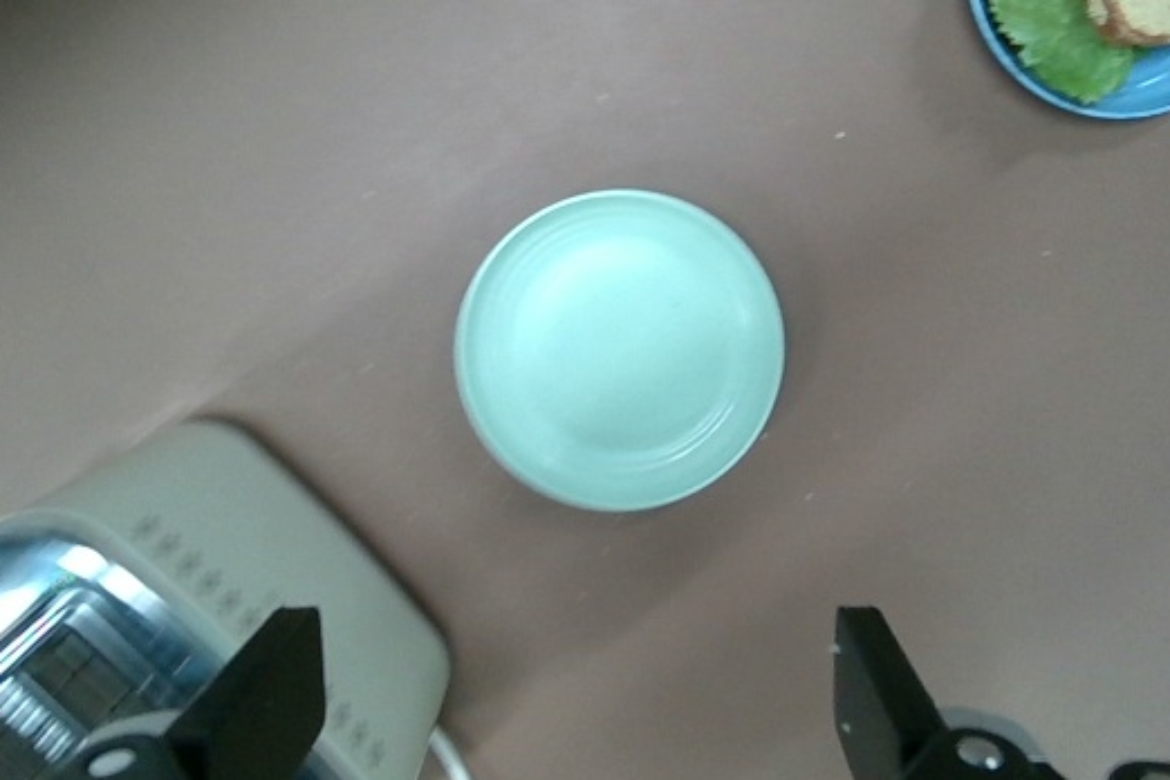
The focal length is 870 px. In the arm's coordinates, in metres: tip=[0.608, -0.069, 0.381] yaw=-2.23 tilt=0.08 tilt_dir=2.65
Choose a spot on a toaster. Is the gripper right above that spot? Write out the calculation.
Toaster: pixel (84, 613)
Going straight down, the gripper lands at: (612, 294)
Gap right in the image ≈ -0.234 m
Gap up in the image ≈ -0.108 m
Image right, in the arm's axes = (cos(yaw), sin(yaw)) = (cos(-2.23), sin(-2.23)) = (-0.612, -0.790)
Image up, in the arm's axes = (-sin(yaw), cos(yaw)) = (0.790, -0.612)
Move = gap right · image right + gap up · image up = -0.234 · (-0.612, -0.790) + (-0.108) · (0.790, -0.612) = (0.058, 0.251) m
Target = tip + move = (0.608, -0.069) + (0.058, 0.251) = (0.666, 0.182) m
Distance to move = √(0.058² + 0.251²) = 0.258 m
Lined up (within 0.02 m)? 0.258 ≥ 0.02, so no
